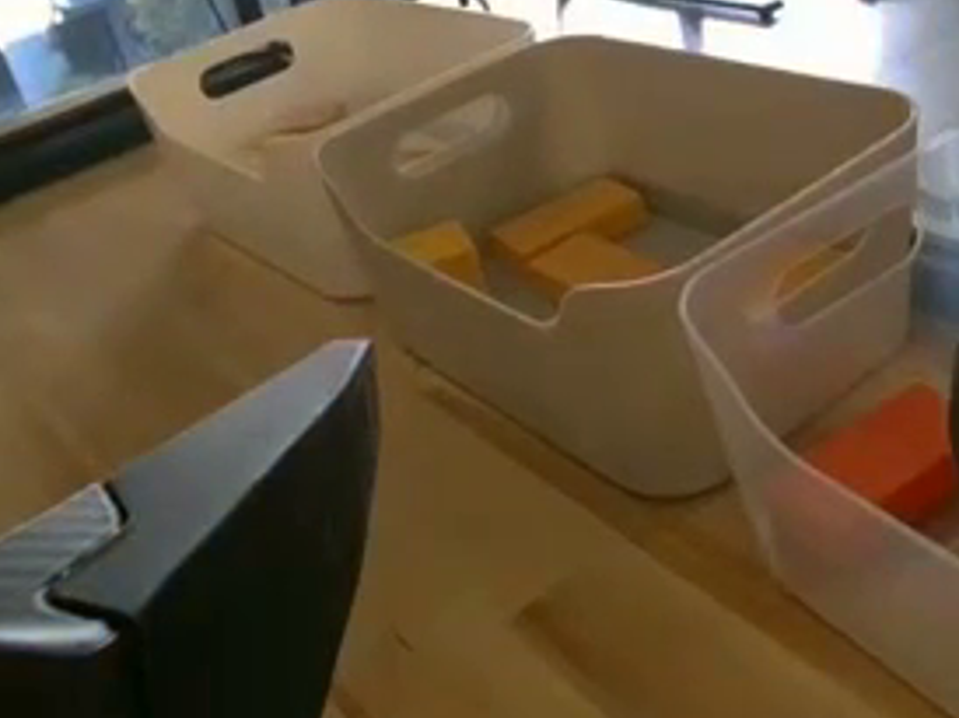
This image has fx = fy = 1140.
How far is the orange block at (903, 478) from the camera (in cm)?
30.7
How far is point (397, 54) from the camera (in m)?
0.62
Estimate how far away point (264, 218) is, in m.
0.51
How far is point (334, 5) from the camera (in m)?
0.64
